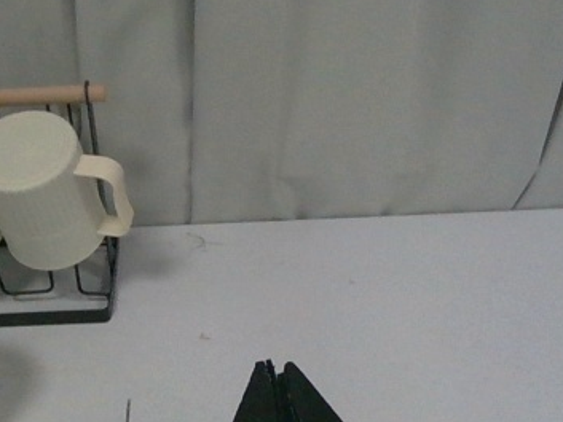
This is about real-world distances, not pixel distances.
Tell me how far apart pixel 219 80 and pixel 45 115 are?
16.2 centimetres

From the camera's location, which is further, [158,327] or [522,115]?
[522,115]

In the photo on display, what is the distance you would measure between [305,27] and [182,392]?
0.30 meters

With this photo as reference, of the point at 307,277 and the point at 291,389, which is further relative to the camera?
the point at 307,277

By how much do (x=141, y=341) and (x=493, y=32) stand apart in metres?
0.38

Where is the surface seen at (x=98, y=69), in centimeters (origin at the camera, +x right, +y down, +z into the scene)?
(-15.2, -11.8, 51.5)

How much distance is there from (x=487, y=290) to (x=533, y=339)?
6.5 centimetres

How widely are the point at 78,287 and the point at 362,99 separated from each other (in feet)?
0.97

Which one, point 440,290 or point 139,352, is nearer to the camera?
point 139,352

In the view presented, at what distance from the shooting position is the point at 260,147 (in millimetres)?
589

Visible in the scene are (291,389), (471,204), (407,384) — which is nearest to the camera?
(291,389)

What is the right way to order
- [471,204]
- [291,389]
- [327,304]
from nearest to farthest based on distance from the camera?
[291,389], [327,304], [471,204]

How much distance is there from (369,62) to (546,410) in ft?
0.99

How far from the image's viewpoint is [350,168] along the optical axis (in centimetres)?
62.0

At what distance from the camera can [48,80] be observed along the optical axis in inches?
20.43

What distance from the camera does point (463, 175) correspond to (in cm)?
64.8

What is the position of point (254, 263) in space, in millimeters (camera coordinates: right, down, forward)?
(-26, 48, 585)

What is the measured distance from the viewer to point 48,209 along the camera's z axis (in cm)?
41.6

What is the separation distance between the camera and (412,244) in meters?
0.63

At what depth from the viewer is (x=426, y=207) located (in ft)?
2.19

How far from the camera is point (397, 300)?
549mm

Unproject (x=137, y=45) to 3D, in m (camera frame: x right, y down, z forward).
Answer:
(-0.119, -0.138, 0.520)

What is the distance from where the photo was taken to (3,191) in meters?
0.39
